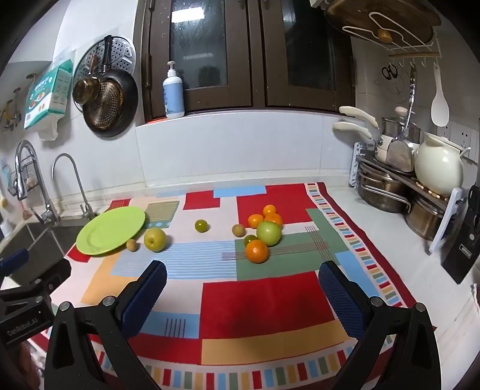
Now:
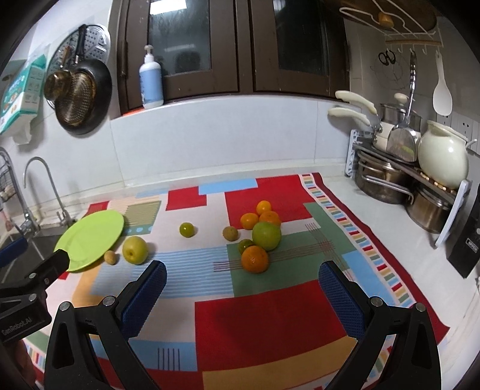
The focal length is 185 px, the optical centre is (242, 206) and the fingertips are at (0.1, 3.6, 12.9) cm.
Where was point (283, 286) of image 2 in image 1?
[279, 274]
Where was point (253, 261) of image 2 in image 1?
[255, 252]
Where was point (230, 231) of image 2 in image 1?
[238, 228]
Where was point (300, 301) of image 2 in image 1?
[293, 287]
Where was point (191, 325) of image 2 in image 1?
[198, 301]
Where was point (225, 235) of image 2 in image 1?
[234, 232]
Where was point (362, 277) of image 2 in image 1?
[352, 273]
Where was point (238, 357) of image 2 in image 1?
[235, 329]
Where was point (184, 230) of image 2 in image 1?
[198, 226]
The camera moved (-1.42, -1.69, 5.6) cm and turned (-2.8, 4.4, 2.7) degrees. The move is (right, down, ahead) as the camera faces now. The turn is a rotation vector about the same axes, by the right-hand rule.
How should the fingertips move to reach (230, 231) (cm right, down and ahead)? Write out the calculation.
In image 1: (238, 228)
Lens distortion: small
With the camera's turn undone = (238, 228) rotated by (2.8, -4.4, -2.7) degrees = (225, 219)
Disparity in y = 219 − 231 = -12 px
Pixels from centre = 219 − 206 = 13 px
Depth = (focal length × move down − pixels from centre × move ahead) / disparity = (185 × (-1.69) − 13 × 5.6) / (-12) = (-312.65 − 72.8) / (-12) = -385.45 / (-12) = 32.1 cm
Right of the camera = (x − centre x) × depth / focal length = (230 − 242) × 32.1 / 185 = -2.1 cm
Down from the camera = (y − centre y) × depth / focal length = (231 − 206) × 32.1 / 185 = 4.3 cm
From the fingertips = (right, down, depth) − fingertips = (-2.1, 4.3, 32.1) − (0.1, 3.6, 12.9) = (-2.2, 0.7, 19.2) cm
Between the fingers? no
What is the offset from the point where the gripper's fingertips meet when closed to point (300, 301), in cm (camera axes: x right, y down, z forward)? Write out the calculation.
In image 1: (293, 287)
Lens distortion: too large to triangulate
Depth ≈ 21.9 cm
Right of the camera ≈ 7.8 cm
Down from the camera ≈ 12.9 cm
From the fingertips = (right, down, depth) − fingertips = (7.8, 12.9, 21.9) − (0.1, 3.6, 12.9) = (7.7, 9.3, 9.0) cm
Between the fingers? no
